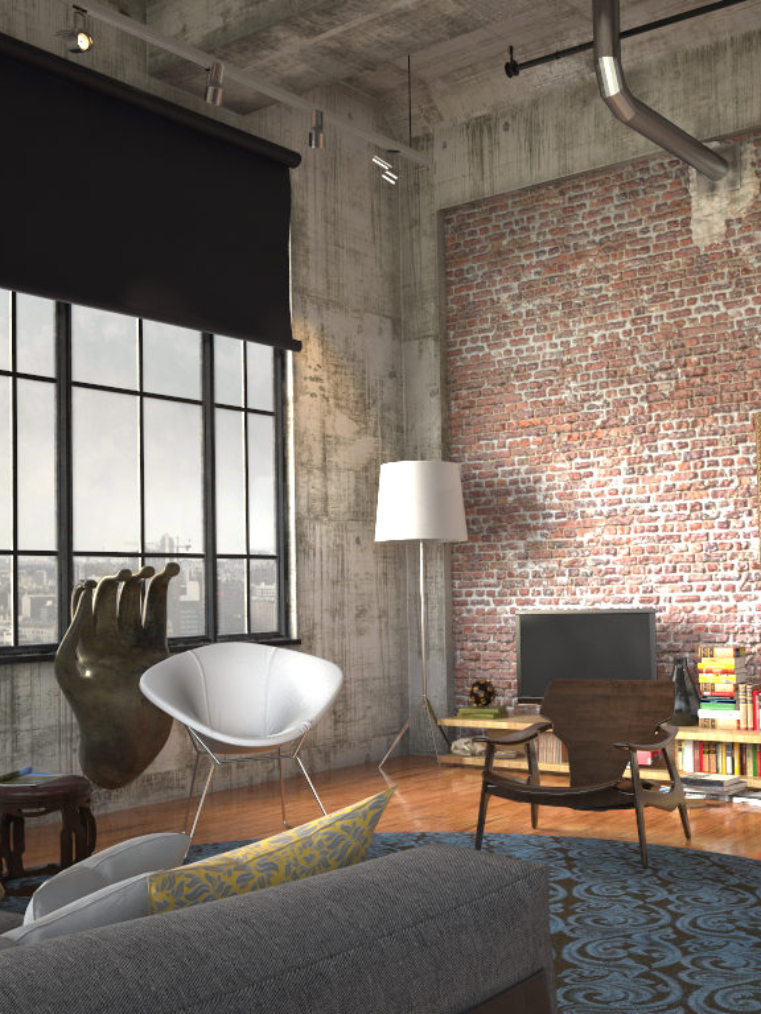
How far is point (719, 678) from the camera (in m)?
7.685
